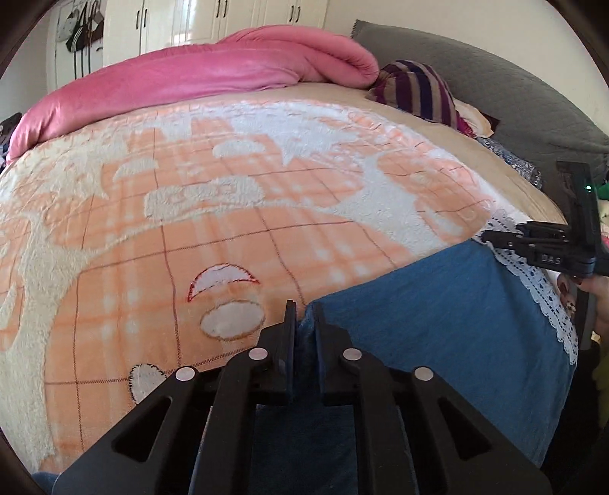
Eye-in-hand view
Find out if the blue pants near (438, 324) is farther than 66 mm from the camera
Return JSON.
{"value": true}
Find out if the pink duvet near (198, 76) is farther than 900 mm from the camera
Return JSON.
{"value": false}
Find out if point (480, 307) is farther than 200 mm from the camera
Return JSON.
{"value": false}
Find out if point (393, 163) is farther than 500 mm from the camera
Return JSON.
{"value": false}
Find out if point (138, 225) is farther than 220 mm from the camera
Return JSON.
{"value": false}
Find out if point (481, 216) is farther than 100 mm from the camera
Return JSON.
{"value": true}
